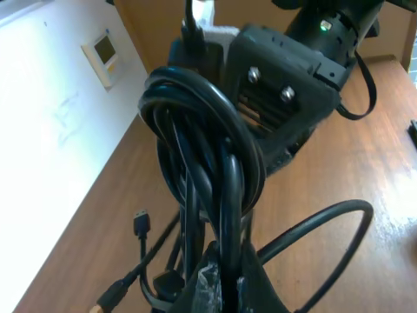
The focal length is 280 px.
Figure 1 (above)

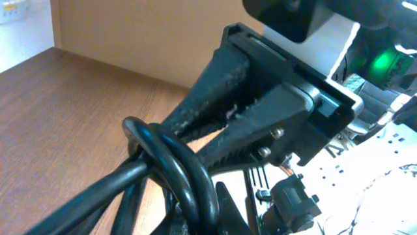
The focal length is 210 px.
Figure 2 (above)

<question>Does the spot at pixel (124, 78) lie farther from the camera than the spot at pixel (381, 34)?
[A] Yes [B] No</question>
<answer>A</answer>
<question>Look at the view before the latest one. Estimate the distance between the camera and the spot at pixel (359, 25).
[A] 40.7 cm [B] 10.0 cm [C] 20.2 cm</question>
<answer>C</answer>
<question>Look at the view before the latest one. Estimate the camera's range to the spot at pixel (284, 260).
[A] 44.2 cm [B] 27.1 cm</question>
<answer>A</answer>
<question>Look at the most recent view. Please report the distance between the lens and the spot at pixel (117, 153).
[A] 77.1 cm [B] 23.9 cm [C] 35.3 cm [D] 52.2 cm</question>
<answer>D</answer>
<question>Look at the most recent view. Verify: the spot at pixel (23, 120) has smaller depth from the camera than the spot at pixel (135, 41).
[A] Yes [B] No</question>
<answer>A</answer>
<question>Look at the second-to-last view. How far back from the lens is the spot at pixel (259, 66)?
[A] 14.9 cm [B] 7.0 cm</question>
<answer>A</answer>
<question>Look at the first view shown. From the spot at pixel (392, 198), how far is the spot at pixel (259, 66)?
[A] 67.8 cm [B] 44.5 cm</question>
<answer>B</answer>
